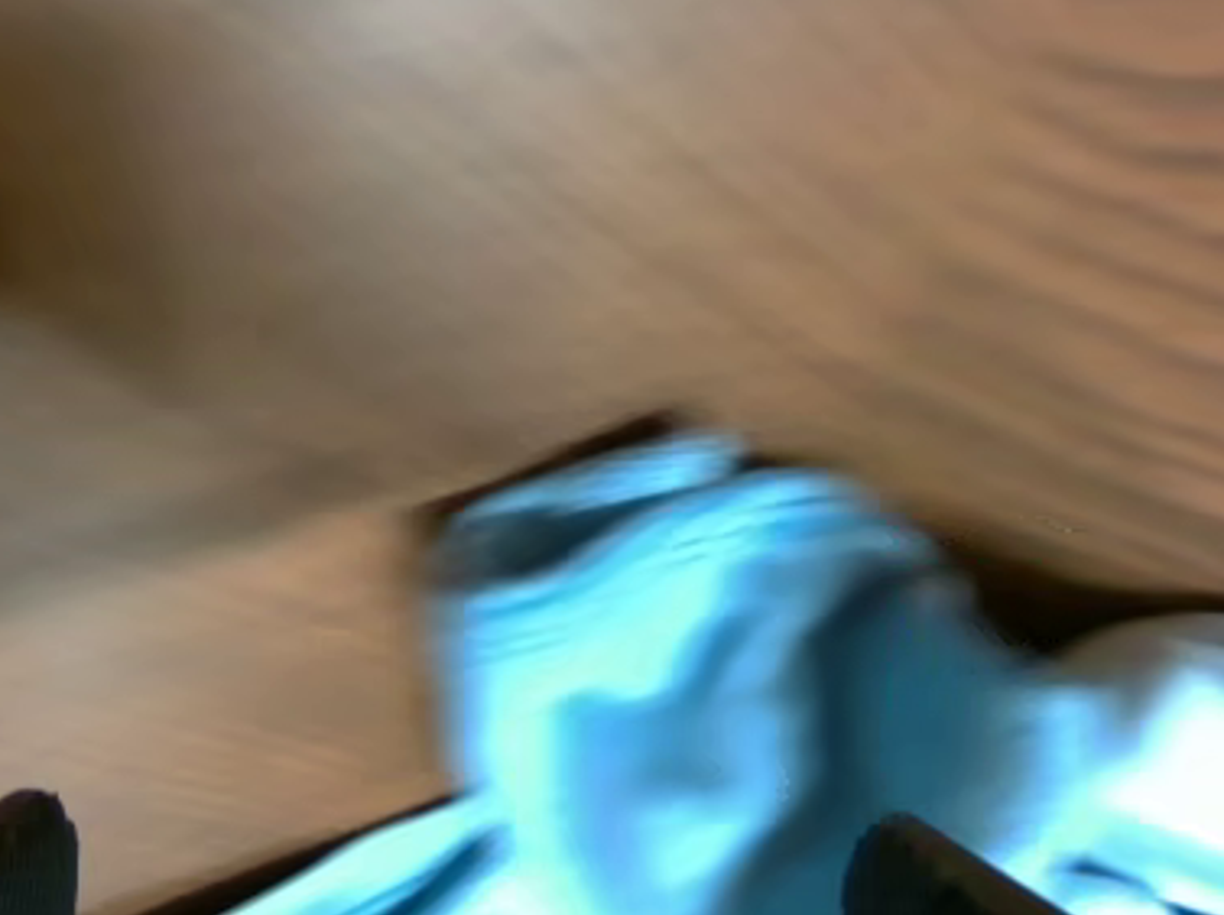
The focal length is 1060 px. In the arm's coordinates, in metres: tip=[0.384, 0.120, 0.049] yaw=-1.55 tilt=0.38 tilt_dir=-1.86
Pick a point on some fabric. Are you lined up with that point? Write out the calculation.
Fabric: at (735, 686)
Spot straight below the gripper: (308, 514)
Error right in the picture ≈ 0.063 m
Error up in the picture ≈ -0.038 m
Picture right, in the arm's axes = (cos(yaw), sin(yaw)) = (cos(-1.55), sin(-1.55)) = (0.021, -1.000)
Picture up, in the arm's axes = (-sin(yaw), cos(yaw)) = (1.000, 0.021)
Move = error right × picture right + error up × picture up = 0.063 × (0.021, -1.000) + (-0.038) × (1.000, 0.021) = (-0.037, -0.064) m
Goal = tip + move = (0.384, 0.120) + (-0.037, -0.064) = (0.347, 0.056) m
Distance to move = √((-0.037)² + (-0.064)²) = 0.074 m
Lined up (within 0.02 m)? 0.074 ≥ 0.02, so no
